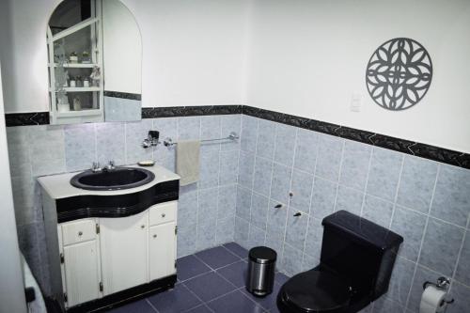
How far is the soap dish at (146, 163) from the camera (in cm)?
271.3
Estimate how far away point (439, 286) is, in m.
2.031
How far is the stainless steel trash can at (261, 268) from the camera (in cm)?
274.0
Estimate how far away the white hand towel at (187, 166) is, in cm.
291.2
